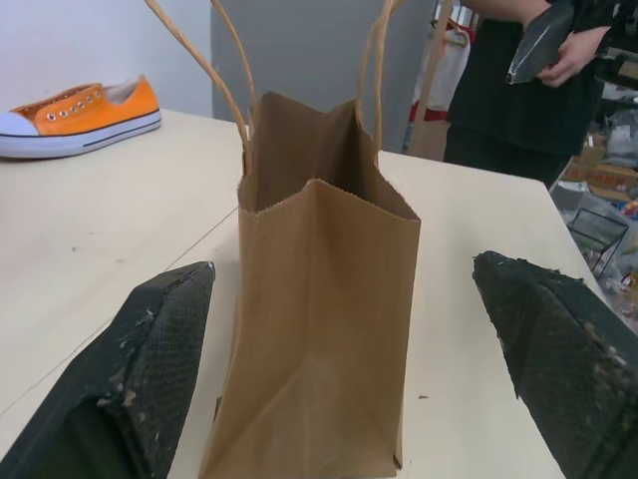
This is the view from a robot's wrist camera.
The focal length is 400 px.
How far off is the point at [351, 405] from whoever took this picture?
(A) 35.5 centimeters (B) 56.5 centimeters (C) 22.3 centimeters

(C) 22.3 centimeters

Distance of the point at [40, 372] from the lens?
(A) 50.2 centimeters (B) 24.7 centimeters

(B) 24.7 centimeters

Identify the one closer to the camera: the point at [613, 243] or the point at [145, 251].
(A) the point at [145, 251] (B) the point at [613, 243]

(A) the point at [145, 251]

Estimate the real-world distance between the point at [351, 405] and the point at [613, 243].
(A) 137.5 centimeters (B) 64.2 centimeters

(A) 137.5 centimeters

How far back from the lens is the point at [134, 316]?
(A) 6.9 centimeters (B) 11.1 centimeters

(A) 6.9 centimeters

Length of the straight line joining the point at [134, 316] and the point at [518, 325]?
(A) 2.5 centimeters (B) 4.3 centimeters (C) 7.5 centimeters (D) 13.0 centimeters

(C) 7.5 centimeters

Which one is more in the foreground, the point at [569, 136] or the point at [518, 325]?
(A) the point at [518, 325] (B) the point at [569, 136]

(A) the point at [518, 325]

